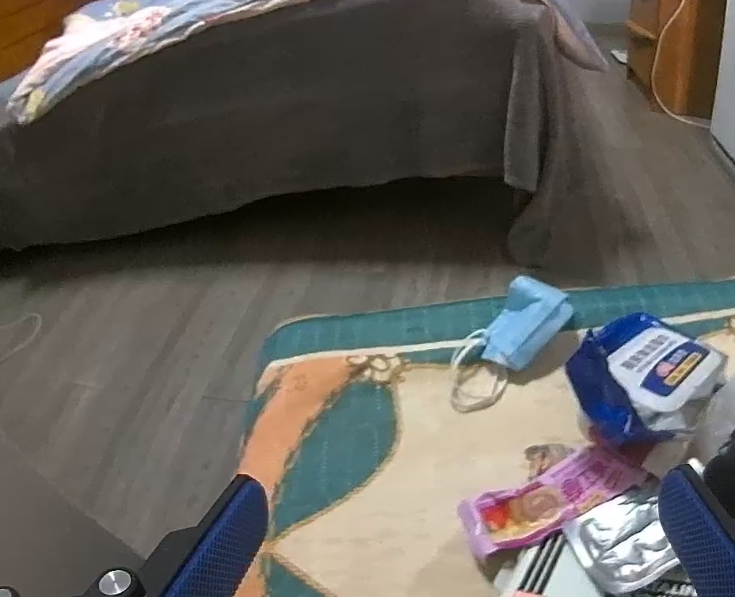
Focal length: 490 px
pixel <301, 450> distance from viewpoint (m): 0.34
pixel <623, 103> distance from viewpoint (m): 1.45
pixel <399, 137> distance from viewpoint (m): 0.80
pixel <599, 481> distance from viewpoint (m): 0.26
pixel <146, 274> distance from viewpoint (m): 1.05
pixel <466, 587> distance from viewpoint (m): 0.25
